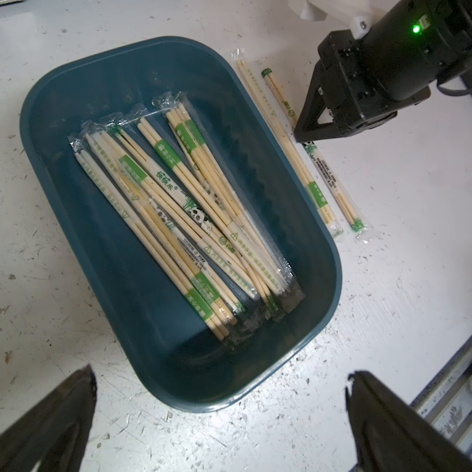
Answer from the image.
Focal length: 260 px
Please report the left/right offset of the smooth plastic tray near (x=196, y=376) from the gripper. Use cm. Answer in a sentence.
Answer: The lateral shift required before the jaws line up with the smooth plastic tray near (x=196, y=376) is 2.1 cm left.
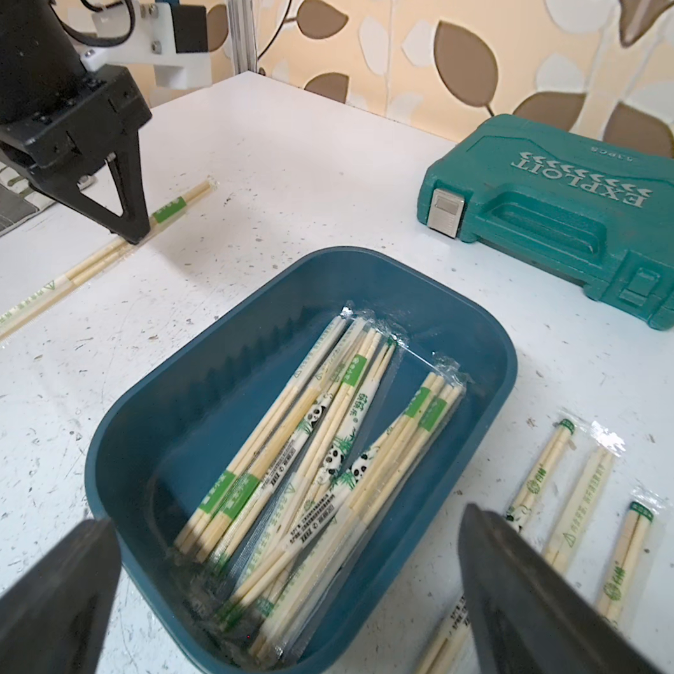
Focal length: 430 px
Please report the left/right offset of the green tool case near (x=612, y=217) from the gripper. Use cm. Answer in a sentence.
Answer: The lateral shift required before the jaws line up with the green tool case near (x=612, y=217) is 29.0 cm right.
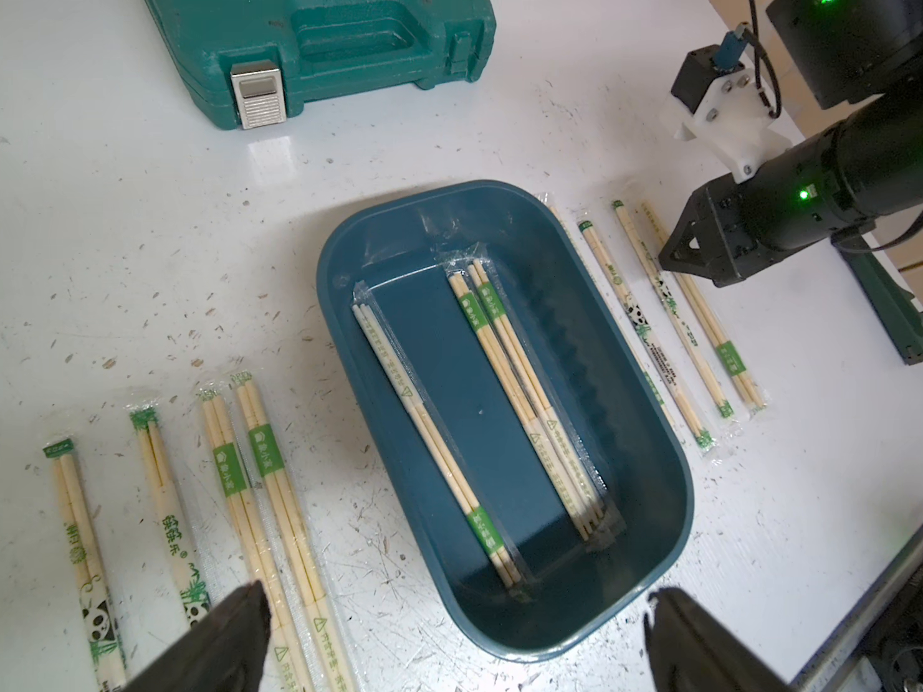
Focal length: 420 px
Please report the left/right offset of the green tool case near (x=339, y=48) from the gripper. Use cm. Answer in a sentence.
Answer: The lateral shift required before the jaws line up with the green tool case near (x=339, y=48) is 9.4 cm left.
